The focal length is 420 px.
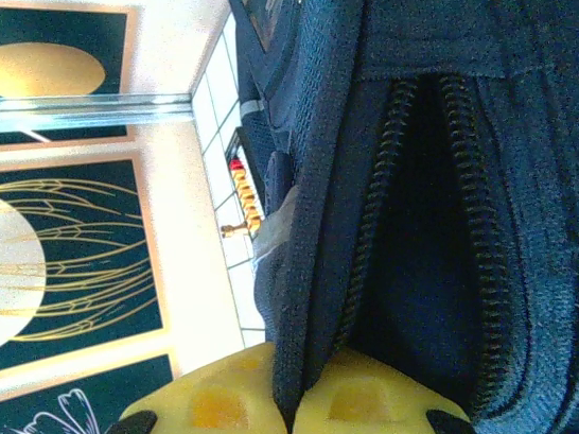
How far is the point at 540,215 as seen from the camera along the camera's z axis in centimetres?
8.3

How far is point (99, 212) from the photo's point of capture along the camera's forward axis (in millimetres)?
708

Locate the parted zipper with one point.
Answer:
[426,228]

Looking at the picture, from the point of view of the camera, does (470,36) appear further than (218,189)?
No

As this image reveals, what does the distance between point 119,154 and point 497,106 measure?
75.3cm

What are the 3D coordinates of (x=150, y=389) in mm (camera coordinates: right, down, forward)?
(-229, 283, 681)

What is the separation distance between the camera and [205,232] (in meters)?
0.772

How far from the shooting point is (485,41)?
0.081m

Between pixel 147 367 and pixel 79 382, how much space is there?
0.104 m

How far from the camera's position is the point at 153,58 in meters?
0.649

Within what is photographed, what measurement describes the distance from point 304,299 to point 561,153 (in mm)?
60

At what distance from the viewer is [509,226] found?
8.2 centimetres

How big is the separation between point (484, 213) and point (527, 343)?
0.027m

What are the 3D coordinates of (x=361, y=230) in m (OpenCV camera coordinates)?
(0.013, 0.002, 0.074)

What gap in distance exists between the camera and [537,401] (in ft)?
0.278

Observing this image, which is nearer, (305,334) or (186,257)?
(305,334)

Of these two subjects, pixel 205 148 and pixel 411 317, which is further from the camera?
pixel 205 148

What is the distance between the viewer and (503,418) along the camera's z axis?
3.43 inches
